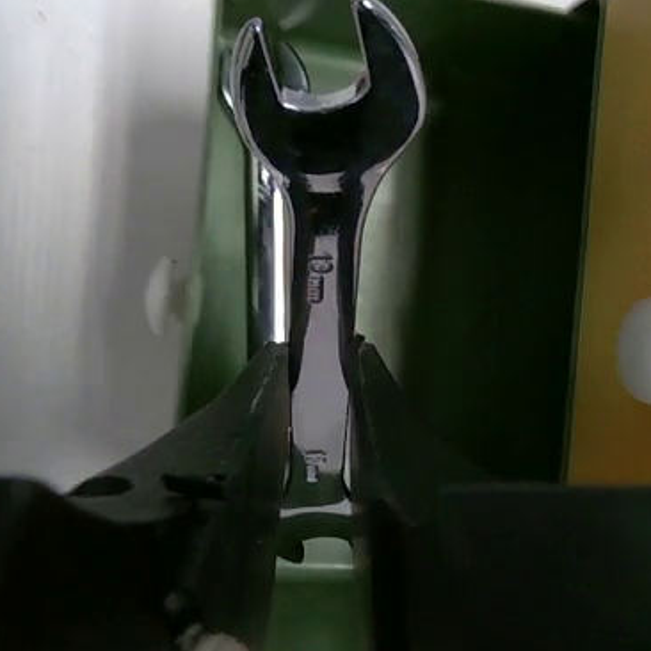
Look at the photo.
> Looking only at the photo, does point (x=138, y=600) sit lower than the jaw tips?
Yes
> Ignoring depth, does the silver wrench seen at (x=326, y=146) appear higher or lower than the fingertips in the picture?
Higher
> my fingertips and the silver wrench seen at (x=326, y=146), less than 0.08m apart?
Yes
